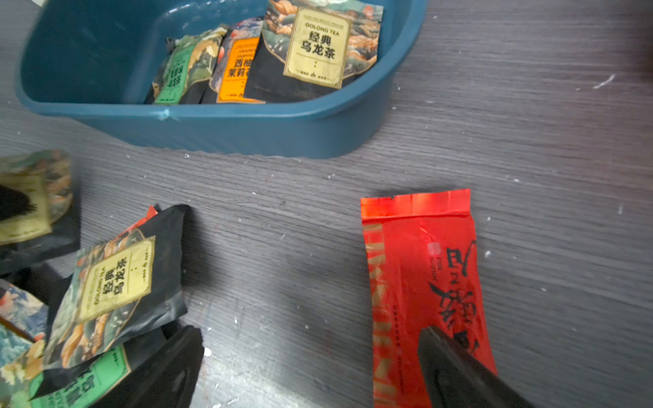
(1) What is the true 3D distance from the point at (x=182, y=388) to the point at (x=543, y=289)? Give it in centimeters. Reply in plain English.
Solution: roughly 16 cm
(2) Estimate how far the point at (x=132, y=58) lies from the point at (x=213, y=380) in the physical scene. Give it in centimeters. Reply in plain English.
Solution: About 24 cm.
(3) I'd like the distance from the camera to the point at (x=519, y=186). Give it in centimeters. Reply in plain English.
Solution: Around 12 cm.
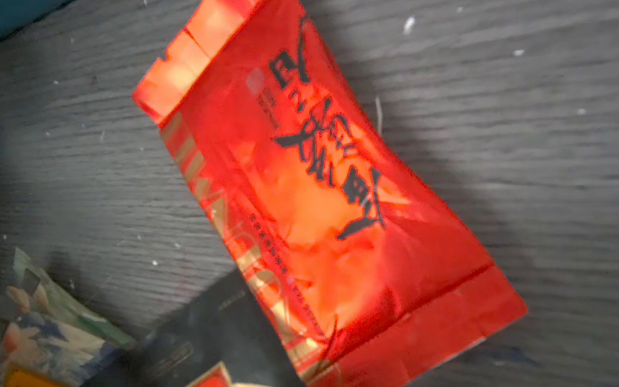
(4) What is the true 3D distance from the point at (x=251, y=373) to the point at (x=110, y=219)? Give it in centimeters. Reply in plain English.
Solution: roughly 8 cm
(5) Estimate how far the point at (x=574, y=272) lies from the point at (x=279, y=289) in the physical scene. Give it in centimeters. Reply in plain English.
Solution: About 6 cm.
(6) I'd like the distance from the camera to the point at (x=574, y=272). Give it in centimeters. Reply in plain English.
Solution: Around 8 cm.
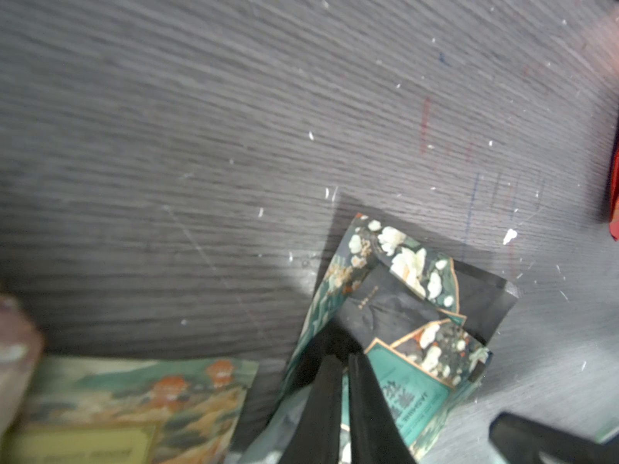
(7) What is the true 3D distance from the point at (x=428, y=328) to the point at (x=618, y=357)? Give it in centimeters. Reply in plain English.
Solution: roughly 32 cm
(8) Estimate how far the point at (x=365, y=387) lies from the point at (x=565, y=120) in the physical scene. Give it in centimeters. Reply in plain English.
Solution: About 16 cm.
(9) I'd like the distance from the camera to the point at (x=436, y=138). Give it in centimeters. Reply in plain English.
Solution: Around 9 cm.
